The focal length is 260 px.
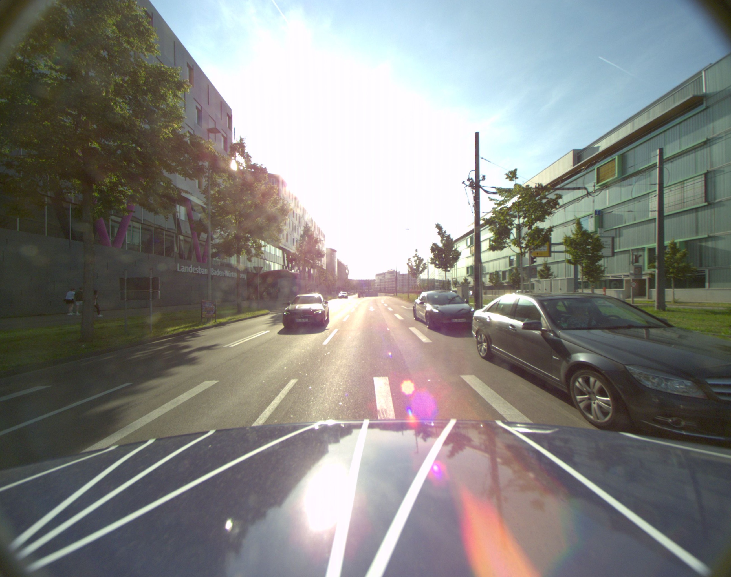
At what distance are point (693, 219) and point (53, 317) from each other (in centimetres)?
5962

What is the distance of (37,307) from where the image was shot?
1534 centimetres

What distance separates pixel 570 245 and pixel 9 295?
3628cm

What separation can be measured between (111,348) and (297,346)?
18.7 ft

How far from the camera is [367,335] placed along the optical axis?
9.35 metres

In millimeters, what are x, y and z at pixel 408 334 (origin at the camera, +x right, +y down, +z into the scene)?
(1539, 1587, 9463)

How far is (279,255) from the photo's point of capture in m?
58.8

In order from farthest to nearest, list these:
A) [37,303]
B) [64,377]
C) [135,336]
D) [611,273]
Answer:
[611,273], [37,303], [135,336], [64,377]

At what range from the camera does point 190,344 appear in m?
8.74

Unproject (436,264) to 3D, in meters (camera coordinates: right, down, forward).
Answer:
(5.37, -2.04, 19.69)

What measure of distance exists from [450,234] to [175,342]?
18236 mm

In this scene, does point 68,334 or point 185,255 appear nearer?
point 68,334

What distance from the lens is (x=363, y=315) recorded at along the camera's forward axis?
56.2 ft

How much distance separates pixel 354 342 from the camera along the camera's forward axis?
27.3 ft

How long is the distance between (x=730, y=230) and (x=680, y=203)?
6.01 metres

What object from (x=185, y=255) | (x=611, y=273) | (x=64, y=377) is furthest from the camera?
(x=611, y=273)

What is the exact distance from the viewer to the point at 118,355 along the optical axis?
7480 millimetres

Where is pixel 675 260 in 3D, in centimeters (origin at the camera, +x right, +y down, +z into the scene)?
(3225, -325, 2686)

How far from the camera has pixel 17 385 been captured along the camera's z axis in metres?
5.18

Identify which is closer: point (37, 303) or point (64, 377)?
point (64, 377)

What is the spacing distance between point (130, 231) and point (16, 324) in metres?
14.4

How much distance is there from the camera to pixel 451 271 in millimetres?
19726

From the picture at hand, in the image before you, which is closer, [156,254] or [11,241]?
[11,241]
